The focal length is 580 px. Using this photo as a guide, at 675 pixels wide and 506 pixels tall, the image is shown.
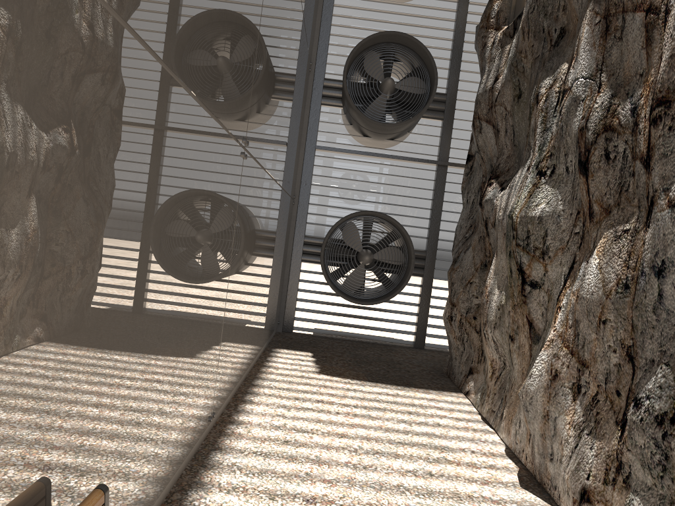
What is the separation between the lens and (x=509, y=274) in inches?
238

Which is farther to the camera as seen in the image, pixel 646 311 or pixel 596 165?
pixel 596 165

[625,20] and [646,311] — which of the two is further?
[625,20]

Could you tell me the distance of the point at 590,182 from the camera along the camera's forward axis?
4655 millimetres

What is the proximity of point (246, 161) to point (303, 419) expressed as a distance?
266cm

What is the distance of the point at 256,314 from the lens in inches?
290

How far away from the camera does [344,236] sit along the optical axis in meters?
10.4

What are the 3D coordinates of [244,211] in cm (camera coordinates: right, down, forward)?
(-87, -39, 543)

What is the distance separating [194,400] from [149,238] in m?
1.91

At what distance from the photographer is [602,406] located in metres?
4.16

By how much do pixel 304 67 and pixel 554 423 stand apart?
7109mm

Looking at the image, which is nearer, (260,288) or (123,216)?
(123,216)

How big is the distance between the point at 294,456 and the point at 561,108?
392cm

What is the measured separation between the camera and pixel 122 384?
104 inches

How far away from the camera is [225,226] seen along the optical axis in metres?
4.60

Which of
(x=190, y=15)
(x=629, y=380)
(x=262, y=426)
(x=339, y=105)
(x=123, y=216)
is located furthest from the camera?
(x=339, y=105)

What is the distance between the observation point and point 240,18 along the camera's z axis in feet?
13.7

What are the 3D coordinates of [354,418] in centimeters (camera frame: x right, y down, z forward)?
(18, 175, 619)

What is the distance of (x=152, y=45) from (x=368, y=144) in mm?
9039

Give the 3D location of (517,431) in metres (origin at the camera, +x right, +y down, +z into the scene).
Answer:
(1.73, 1.72, 5.60)

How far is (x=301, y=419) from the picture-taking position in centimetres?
593

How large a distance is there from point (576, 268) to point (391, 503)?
95.8 inches

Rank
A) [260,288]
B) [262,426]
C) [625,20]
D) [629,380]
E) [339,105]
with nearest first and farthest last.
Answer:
[629,380], [625,20], [262,426], [260,288], [339,105]
